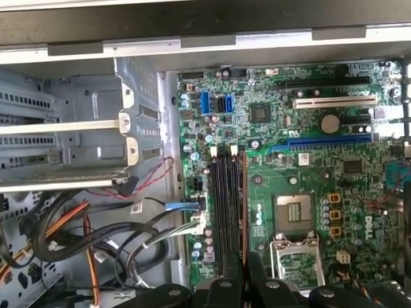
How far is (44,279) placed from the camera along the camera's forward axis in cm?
33.0

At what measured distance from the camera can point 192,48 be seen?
0.184 m

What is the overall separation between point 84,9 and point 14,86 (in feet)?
0.458

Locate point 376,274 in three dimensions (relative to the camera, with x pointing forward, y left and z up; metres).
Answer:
(0.339, -0.193, -0.135)

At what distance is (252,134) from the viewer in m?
0.336

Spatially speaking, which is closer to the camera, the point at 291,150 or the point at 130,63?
the point at 130,63

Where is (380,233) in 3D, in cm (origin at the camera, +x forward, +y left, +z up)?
(33.8, -19.5, -8.9)

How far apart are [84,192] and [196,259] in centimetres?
14.1

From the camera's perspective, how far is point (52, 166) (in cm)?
33.1

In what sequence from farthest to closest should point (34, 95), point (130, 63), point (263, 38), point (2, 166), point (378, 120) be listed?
point (378, 120), point (34, 95), point (2, 166), point (130, 63), point (263, 38)

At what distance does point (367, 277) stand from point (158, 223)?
0.243 meters

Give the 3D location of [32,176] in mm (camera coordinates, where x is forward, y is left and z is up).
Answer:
(261, 141, -19)

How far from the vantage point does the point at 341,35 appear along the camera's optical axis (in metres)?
0.181

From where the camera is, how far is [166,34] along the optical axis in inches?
7.08

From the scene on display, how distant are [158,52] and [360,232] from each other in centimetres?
29.1

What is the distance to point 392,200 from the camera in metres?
0.335

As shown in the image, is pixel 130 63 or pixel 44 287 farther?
pixel 44 287

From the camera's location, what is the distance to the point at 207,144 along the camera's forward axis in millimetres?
336

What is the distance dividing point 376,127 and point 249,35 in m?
0.223

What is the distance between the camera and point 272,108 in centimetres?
33.3

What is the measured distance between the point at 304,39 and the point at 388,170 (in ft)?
0.738

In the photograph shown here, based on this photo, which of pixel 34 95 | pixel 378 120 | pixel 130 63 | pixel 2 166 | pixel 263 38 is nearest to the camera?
pixel 263 38

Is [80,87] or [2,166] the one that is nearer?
[2,166]
